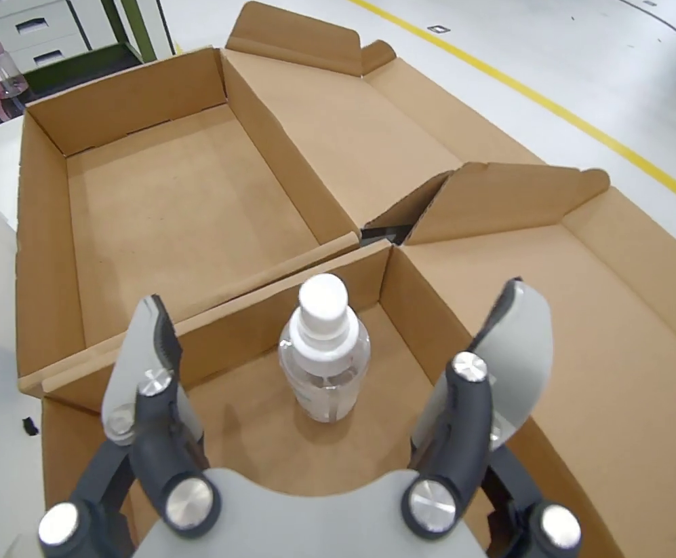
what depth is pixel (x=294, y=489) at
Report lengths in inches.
7.6 inches.
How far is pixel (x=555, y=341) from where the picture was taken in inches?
7.5 inches.
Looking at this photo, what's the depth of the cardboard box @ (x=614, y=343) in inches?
8.3 inches.
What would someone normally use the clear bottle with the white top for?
Holding and dispensing liquid
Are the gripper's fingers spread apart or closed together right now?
The gripper is open, with its two fingers spread apart.
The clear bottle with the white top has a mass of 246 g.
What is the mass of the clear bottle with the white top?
246 g
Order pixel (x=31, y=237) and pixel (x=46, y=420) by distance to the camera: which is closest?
Pixel (x=46, y=420).
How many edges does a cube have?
Twelve
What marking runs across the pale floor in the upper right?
A yellow line
